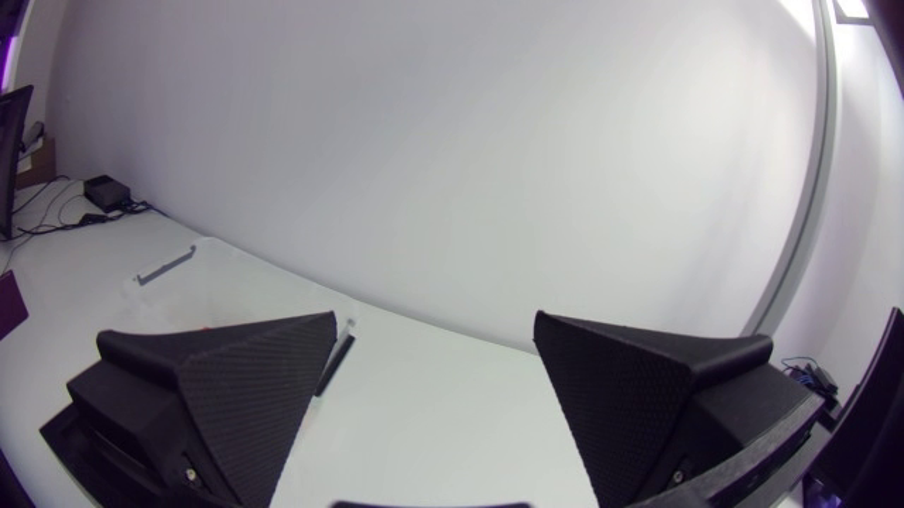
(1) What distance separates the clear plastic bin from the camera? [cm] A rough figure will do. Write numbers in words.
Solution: Forty-one centimetres.
